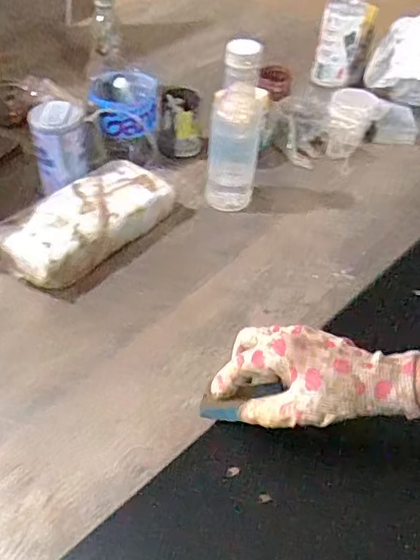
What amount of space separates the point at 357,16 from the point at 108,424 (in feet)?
2.715

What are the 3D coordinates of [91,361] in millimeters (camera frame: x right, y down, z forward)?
(-132, 92, 571)

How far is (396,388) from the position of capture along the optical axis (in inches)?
14.91

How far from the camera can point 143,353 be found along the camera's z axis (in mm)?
584

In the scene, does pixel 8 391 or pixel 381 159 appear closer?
pixel 8 391

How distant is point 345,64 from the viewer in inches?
39.80

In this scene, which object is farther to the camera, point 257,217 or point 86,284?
point 257,217

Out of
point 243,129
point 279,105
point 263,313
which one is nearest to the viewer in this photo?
point 263,313

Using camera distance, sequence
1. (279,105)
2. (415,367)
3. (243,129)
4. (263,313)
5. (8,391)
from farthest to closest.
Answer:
1. (279,105)
2. (243,129)
3. (263,313)
4. (8,391)
5. (415,367)

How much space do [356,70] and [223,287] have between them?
22.47 inches

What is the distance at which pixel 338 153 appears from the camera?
0.924 metres

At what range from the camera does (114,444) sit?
1.643 ft

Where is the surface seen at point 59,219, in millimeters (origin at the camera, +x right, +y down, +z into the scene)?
(-188, -72, 656)

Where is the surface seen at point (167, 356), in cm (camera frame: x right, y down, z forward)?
(-4.8, 8.7, 58.2)

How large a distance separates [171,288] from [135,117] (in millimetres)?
300

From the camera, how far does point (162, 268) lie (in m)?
0.683

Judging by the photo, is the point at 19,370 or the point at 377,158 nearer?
the point at 19,370

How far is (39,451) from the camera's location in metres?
0.489

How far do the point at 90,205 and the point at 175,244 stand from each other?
12.0 centimetres

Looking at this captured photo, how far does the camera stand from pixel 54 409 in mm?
528

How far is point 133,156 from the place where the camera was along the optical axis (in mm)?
858

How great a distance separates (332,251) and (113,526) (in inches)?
19.30

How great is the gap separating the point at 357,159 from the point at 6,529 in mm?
763
